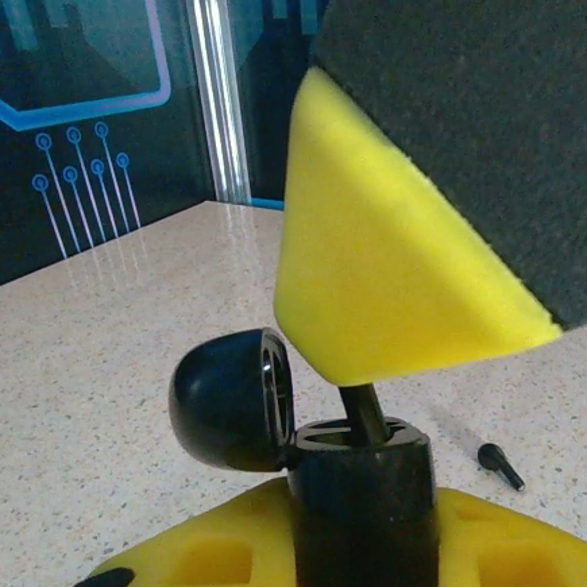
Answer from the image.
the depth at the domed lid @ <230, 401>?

0.066 meters

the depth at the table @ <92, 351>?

0.417 meters

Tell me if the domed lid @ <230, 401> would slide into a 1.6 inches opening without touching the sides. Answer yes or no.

yes

